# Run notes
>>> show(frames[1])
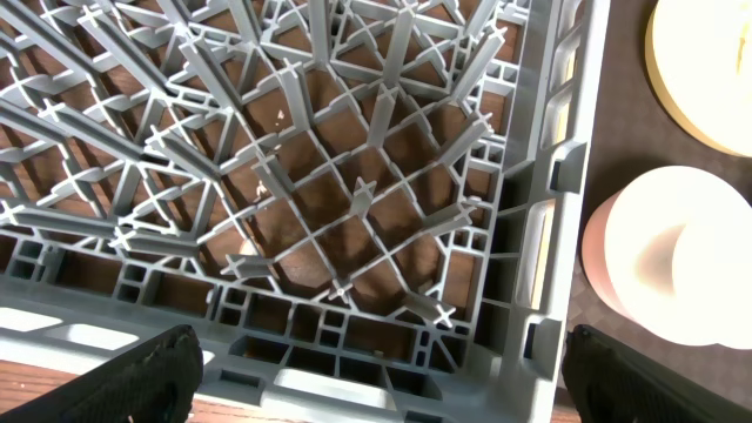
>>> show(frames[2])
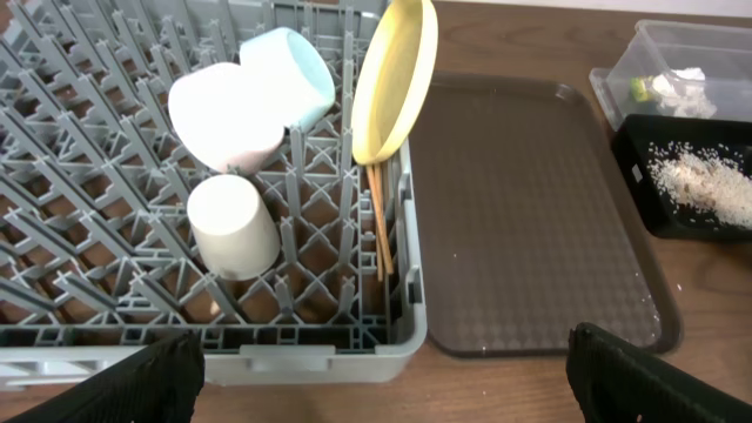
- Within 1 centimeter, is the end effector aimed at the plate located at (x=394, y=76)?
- No
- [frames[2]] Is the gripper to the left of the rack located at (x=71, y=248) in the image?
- No
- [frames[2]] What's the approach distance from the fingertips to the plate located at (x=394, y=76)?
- 38.5 centimeters
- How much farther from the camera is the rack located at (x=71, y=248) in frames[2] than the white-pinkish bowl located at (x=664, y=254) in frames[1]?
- 15.1 centimeters
